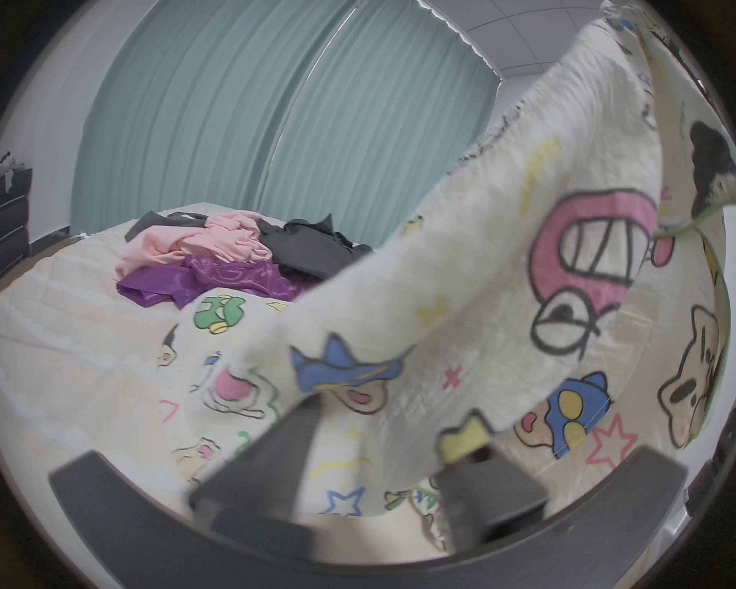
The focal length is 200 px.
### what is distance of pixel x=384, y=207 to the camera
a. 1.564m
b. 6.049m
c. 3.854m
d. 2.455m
a. 1.564m

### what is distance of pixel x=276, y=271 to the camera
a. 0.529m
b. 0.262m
b. 0.262m

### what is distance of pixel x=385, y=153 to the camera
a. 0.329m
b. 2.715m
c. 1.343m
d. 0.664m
c. 1.343m

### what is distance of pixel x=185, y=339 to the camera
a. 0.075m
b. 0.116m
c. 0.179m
b. 0.116m

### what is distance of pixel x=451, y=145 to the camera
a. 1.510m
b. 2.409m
a. 1.510m

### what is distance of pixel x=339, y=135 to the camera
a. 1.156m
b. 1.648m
a. 1.156m

